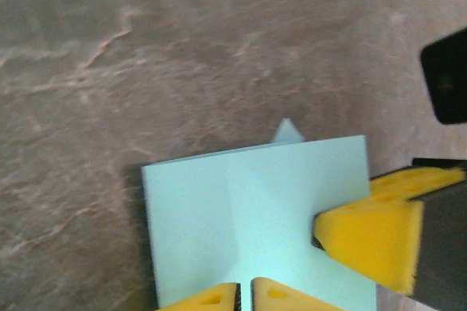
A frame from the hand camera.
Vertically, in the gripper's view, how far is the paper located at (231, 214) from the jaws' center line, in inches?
up by 0.6
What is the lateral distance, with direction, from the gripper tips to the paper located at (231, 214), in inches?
left by 0.2
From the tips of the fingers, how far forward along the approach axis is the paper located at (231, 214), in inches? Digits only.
0.8
